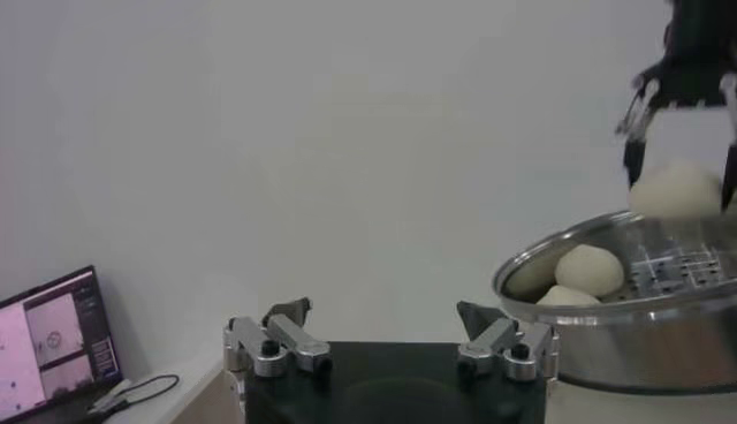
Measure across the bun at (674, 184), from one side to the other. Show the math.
Actual size ≈ 5.5 cm
Edge pixels: (674, 160), (674, 217)
Apparent size = 217 - 160 = 57 px
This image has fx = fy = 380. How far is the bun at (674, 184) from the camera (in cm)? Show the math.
Depth = focal length × actual size / apparent size = 380 × 5.5 / 57 = 36.7 cm
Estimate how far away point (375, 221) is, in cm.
74.6
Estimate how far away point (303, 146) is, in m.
0.756
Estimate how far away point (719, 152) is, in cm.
67.1
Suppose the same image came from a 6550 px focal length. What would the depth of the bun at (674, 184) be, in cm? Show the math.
Depth = focal length × actual size / apparent size = 6550 × 5.5 / 57 = 632.0 cm
